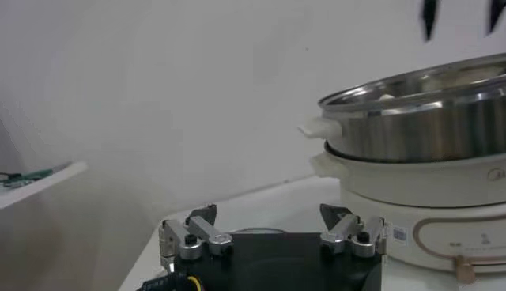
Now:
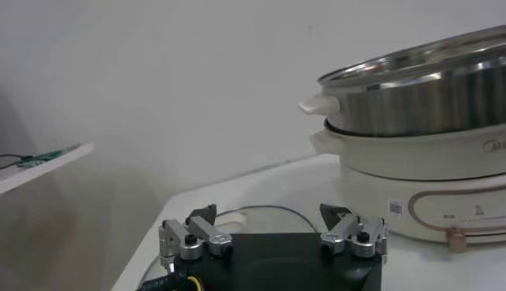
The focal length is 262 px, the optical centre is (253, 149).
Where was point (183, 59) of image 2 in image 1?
[181, 79]
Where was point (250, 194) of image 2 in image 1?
[247, 216]
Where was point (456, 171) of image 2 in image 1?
[460, 198]
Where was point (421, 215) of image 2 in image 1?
[426, 242]
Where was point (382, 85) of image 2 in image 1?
[383, 112]
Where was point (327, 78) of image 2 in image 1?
[327, 101]
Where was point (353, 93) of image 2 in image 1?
[354, 118]
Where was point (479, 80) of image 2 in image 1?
[480, 110]
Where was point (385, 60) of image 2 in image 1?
[383, 84]
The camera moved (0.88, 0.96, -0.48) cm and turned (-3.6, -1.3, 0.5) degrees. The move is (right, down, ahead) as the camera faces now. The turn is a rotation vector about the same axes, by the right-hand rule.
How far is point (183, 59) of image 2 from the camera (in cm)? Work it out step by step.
In image 1: (181, 79)
Lens distortion: small
With the camera's turn undone = (181, 79) rotated by (3.6, 1.3, -0.5) degrees = (185, 62)
Shift in y = 62 - 59 = 3 px, too small to triangulate
Estimated depth ≈ 65.2 cm
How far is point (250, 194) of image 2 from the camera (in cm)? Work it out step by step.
In image 1: (247, 216)
Lens distortion: small
With the camera's turn undone = (247, 216) rotated by (3.6, 1.3, -0.5) degrees = (253, 199)
Shift in y = 199 - 194 = 5 px, too small to triangulate
Estimated depth ≈ 60.9 cm
